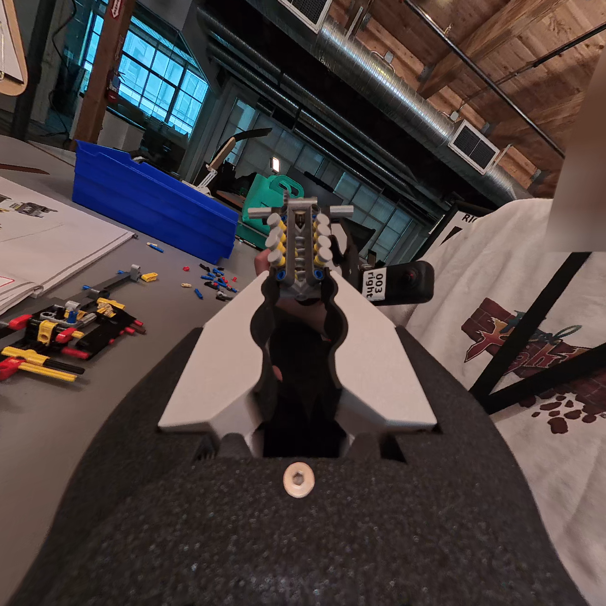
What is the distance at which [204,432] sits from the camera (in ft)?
0.205

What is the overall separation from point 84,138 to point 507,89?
18.133 ft

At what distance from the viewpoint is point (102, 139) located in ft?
13.843

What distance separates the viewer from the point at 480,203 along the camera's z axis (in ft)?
15.984

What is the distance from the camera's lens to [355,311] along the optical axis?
0.105 meters

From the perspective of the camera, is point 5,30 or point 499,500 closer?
point 499,500

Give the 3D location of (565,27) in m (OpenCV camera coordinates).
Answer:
(2.334, -2.452, 2.263)

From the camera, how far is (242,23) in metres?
4.298

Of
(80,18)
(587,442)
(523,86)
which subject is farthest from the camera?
(80,18)

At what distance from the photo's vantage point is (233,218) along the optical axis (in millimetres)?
698

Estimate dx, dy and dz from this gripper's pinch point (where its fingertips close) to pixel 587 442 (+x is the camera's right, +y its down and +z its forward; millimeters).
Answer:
(214, 120, 39)

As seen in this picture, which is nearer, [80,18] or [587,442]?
[587,442]

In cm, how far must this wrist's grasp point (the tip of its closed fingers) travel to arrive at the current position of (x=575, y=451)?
24.7

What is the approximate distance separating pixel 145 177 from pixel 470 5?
397.6cm

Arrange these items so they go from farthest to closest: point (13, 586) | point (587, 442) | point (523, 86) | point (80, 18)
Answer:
point (80, 18), point (523, 86), point (587, 442), point (13, 586)

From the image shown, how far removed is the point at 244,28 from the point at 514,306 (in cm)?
632.1

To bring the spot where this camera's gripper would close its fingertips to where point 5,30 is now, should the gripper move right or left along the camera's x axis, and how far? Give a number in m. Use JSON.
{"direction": "left", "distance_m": 0.411}

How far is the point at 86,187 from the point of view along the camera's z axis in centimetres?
44.8

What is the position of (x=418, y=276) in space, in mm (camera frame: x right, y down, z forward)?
(121, -28, 266)

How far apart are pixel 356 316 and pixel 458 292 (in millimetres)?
308

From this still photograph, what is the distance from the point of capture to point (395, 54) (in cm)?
345.8

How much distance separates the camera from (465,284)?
1.125 ft

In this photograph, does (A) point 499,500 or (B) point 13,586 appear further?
(B) point 13,586

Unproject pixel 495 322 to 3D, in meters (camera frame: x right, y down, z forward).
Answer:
(0.222, 0.022, 0.292)

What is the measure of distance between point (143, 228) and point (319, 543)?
1.909 ft

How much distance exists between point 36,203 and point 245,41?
602.1cm

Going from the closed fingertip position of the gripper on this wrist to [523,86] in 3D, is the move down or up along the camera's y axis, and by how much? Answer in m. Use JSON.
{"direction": "up", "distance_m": 2.536}
